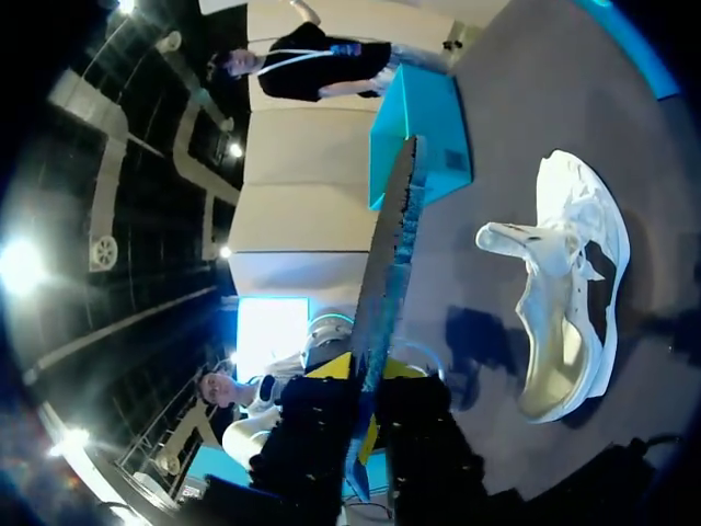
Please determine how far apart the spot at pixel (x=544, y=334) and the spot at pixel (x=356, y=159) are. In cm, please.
218.4
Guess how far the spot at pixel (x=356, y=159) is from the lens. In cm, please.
203.4
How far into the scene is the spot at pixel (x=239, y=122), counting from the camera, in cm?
372.0
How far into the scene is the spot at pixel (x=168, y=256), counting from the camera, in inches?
121.9
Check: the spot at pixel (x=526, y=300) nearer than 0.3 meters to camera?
yes
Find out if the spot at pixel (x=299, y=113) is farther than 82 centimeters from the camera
yes
